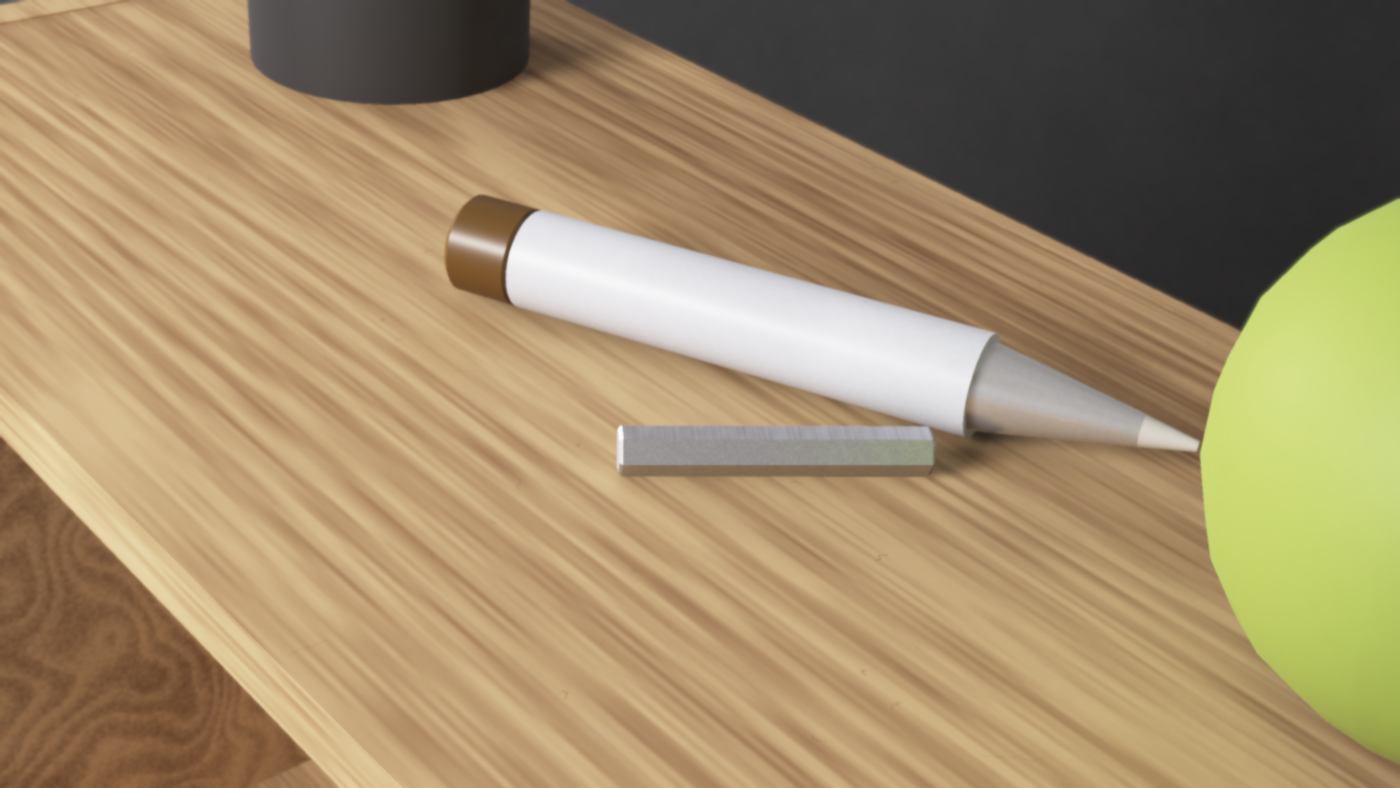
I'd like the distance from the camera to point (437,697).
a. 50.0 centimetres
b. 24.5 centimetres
b
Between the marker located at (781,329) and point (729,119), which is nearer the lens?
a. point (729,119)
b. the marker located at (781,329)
b
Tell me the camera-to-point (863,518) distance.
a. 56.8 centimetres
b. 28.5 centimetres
b
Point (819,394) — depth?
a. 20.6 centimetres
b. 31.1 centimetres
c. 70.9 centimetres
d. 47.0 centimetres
b
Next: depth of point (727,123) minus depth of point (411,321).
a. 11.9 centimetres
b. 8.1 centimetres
b
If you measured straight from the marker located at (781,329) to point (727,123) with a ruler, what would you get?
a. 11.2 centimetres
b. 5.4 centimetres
a
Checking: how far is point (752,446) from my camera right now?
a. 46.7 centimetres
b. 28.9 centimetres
b
